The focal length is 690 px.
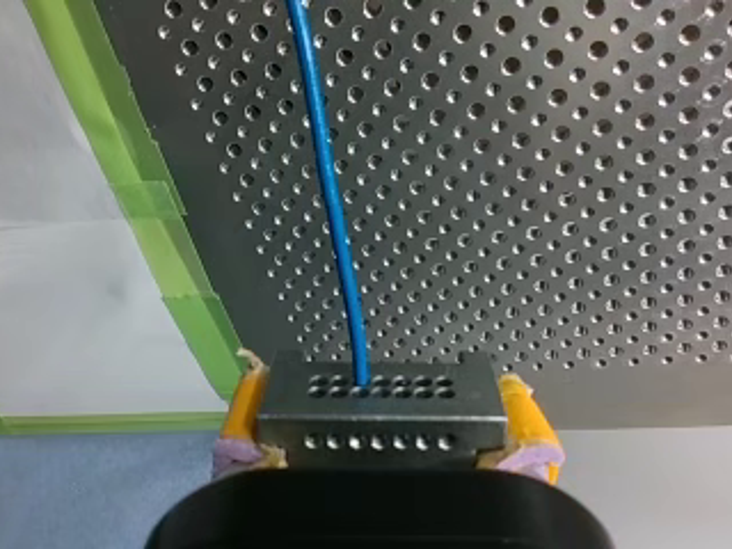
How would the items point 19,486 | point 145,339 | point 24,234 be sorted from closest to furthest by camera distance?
point 24,234
point 145,339
point 19,486

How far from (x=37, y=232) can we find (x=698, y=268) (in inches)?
16.78

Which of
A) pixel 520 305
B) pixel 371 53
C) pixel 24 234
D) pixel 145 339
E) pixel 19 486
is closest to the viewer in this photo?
pixel 371 53

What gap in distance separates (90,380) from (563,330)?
38.6cm

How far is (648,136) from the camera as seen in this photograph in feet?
1.144

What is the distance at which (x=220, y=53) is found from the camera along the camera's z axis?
363 millimetres

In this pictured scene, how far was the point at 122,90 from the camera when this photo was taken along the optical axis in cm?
38.8

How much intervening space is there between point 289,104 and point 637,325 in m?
0.249

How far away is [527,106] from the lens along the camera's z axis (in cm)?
35.1

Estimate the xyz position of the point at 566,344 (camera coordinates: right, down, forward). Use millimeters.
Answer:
(131, 46, 449)

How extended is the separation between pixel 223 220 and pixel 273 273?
0.050 metres

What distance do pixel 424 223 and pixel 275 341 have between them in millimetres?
156

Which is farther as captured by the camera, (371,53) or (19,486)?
(19,486)

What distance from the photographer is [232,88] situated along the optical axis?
0.374m

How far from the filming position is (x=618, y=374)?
0.456m

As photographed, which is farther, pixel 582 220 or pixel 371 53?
pixel 582 220

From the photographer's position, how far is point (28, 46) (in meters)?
0.385

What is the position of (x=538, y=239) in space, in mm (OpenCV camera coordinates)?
(100, -21, 399)

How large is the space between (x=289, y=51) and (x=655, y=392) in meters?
0.320

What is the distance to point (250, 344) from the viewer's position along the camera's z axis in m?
0.504

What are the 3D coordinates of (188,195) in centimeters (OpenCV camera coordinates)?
(-10.9, -4.8, 42.6)

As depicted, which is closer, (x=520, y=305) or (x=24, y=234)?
(x=520, y=305)

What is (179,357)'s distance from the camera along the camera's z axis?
20.94 inches
